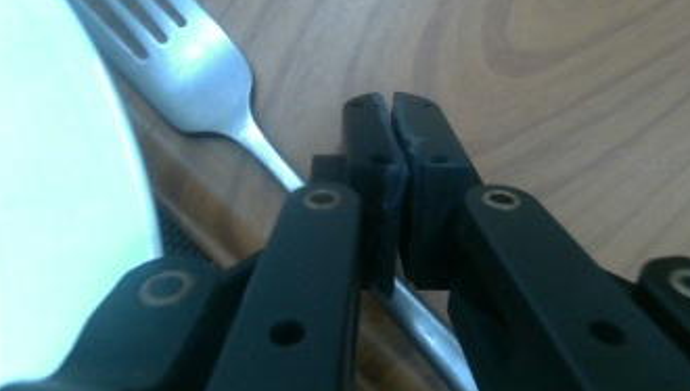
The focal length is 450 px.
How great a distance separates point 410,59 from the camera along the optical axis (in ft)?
0.37

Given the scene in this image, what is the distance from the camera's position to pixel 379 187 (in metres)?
0.08

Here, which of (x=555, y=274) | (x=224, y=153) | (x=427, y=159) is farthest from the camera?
(x=224, y=153)

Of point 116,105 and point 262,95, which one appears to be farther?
point 262,95

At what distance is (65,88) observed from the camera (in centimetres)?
7.6

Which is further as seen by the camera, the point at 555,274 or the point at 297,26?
the point at 297,26

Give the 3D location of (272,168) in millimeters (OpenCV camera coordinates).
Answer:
(-17, -7, 107)

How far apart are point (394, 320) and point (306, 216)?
4.7 cm

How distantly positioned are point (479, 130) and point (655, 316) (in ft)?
0.21

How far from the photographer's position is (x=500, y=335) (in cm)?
7.1

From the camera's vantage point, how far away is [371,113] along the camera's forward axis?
0.10 m

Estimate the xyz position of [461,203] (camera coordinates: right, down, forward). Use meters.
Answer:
(0.021, 0.001, 0.080)

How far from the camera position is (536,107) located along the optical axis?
11.5 centimetres

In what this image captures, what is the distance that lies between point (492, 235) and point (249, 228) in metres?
0.06

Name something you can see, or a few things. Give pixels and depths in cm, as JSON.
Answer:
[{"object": "metal fork", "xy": [191, 65], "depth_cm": 10.5}]

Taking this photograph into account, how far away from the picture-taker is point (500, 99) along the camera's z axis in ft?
0.38

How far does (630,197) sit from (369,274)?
7.8cm

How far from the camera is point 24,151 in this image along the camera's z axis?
7.8 cm
